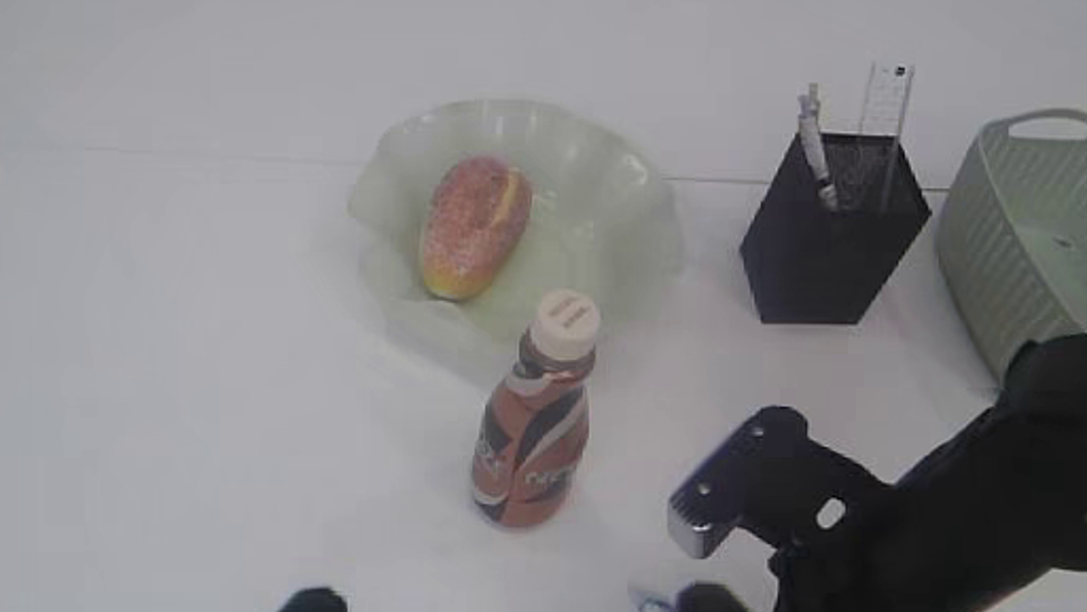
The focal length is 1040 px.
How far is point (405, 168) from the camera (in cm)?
69.8
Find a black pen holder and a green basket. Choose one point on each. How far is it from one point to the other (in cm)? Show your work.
Black pen holder: at (818, 263), depth ~ 66.7 cm
Green basket: at (1054, 225), depth ~ 80.3 cm
Offset in the image plane ~ 22.5 cm
Depth offset = 80.3 - 66.7 = 13.6 cm
Straight-line distance = sqrt(offset in the image plane**2 + depth offset**2) = sqrt(22.5**2 + 13.6**2) = 26.3 cm
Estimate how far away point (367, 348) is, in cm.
66.0
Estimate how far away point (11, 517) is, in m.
0.564
